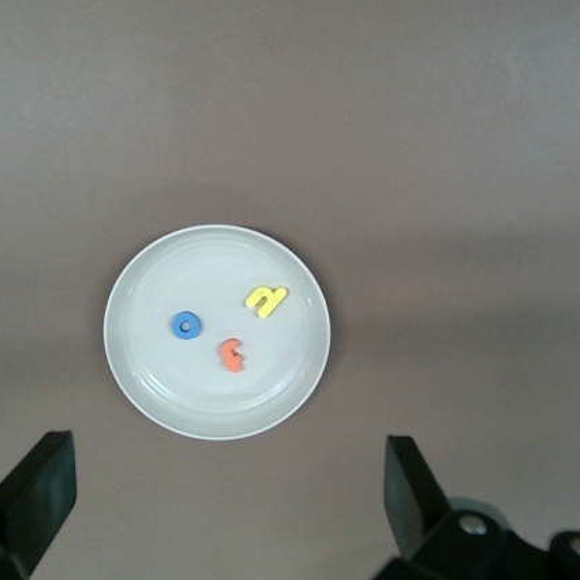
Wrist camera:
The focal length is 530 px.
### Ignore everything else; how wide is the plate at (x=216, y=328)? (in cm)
19.8 cm.

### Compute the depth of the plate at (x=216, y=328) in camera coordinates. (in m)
0.482 m.

